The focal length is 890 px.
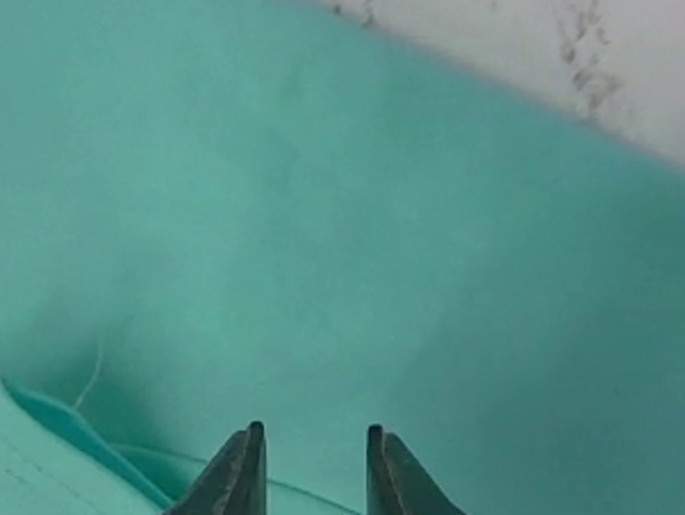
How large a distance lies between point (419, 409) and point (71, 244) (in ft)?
0.30

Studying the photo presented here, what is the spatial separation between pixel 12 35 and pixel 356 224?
9.3 centimetres

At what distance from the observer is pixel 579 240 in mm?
202

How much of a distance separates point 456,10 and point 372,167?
3.9 centimetres

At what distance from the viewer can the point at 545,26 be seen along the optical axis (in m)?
0.20

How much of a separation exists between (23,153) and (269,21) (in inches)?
2.62

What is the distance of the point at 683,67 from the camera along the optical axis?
198 millimetres

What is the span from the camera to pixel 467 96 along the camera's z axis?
203mm

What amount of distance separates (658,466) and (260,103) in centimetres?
12.3

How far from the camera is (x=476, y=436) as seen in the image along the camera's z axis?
0.21 meters

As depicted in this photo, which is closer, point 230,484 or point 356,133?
point 230,484

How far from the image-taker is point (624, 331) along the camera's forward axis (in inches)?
7.93

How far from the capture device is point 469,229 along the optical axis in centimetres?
20.4

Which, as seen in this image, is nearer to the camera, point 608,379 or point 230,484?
point 230,484

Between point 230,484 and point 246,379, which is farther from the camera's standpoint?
point 246,379

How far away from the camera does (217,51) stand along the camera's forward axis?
0.683ft

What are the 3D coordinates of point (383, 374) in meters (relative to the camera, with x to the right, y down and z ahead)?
(0.009, 0.028, 0.207)

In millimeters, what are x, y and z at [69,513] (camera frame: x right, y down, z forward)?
(-67, 63, 211)

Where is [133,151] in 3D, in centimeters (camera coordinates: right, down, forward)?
(-4.9, -2.5, 21.1)

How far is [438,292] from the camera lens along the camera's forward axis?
20.5 centimetres

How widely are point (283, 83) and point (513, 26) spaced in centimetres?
5.3
